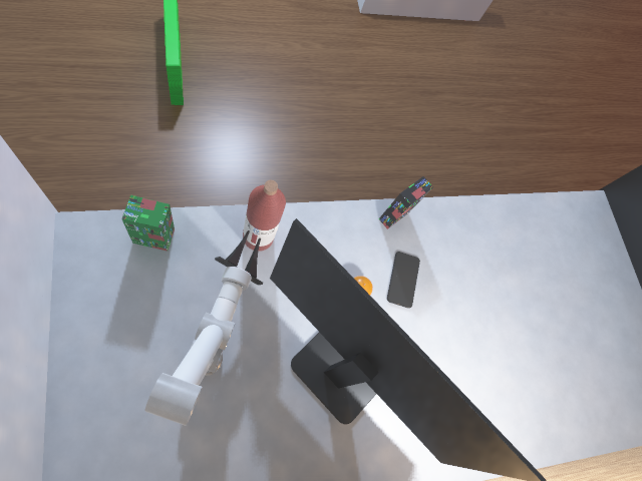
the box at pixel [148, 222] observed depth - 107.6 centimeters.
the phone at pixel [403, 280] observed depth - 133.9 centimeters.
the monitor at pixel [382, 360] observed depth - 89.6 centimeters.
the spot at pixel [190, 393] observed depth - 73.5 centimeters.
the spot at pixel [401, 150] observed depth - 233.0 centimeters.
the spot at pixel [633, 424] observed depth - 134.5 centimeters.
